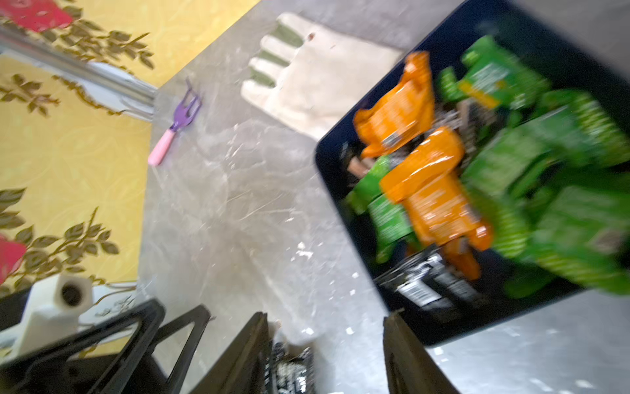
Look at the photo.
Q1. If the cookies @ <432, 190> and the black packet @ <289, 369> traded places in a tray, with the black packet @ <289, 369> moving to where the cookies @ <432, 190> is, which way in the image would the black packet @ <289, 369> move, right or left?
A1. right

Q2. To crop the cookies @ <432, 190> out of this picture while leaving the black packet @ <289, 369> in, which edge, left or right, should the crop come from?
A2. right

